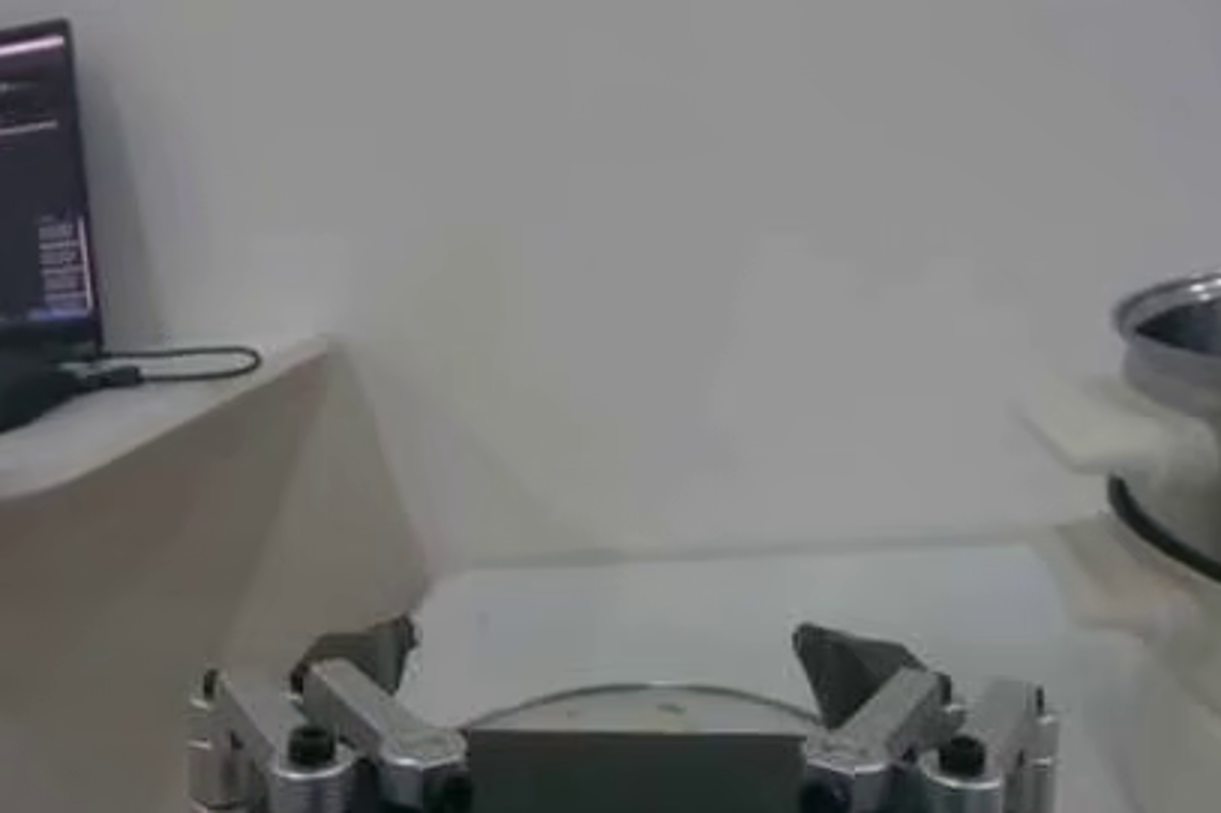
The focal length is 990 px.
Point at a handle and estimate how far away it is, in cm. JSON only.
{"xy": [1102, 430], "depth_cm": 34.3}
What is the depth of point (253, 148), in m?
0.778
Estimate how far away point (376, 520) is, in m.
0.820
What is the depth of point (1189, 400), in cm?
32.7
